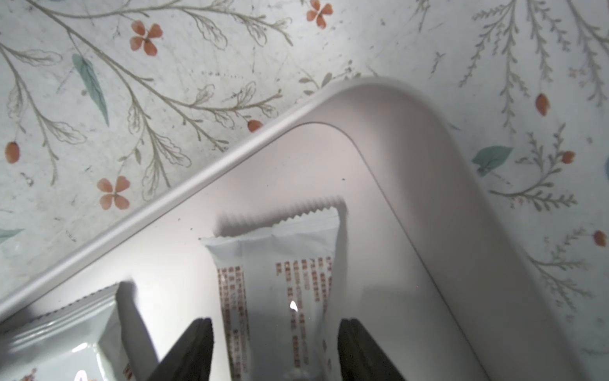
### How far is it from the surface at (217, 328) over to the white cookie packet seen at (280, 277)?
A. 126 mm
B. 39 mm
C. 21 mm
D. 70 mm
B. 39 mm

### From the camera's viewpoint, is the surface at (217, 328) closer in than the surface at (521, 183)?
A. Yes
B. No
A. Yes

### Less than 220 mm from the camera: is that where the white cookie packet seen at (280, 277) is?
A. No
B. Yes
B. Yes

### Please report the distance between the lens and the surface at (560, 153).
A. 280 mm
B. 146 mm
B. 146 mm

